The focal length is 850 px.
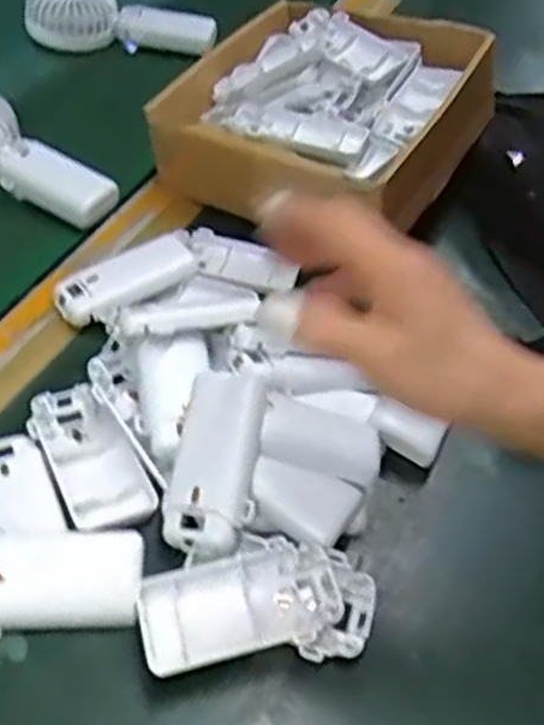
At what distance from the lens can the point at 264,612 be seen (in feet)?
1.38

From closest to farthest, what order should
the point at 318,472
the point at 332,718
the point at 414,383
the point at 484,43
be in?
1. the point at 414,383
2. the point at 332,718
3. the point at 318,472
4. the point at 484,43

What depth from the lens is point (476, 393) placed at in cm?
32.8

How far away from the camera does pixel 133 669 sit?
1.347 feet

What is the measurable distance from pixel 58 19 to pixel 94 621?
2.061 ft

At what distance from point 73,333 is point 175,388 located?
10.4cm

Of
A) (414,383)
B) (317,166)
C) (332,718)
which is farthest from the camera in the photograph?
(317,166)

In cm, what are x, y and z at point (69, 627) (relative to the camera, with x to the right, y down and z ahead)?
(-9.7, 12.7, 41.8)

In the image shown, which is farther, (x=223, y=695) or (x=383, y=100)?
(x=383, y=100)

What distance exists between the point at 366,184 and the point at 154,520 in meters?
0.25

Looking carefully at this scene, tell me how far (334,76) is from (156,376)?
309 millimetres

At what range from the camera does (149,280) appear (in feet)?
1.84

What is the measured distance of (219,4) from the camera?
4.973 ft

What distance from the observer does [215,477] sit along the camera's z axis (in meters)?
0.44

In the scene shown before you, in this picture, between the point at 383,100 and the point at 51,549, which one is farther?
the point at 383,100

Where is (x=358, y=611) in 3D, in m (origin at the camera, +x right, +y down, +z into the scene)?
(0.043, 0.124, 0.432)

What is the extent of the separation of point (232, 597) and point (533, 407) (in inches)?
6.95

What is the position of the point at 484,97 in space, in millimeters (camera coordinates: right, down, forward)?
(169, -210, 656)

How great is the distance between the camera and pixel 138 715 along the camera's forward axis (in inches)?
15.62

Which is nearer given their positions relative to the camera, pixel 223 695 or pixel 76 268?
pixel 223 695

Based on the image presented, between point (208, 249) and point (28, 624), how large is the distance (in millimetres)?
294

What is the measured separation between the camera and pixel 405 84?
66.6cm

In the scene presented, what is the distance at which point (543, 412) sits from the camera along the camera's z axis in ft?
1.09
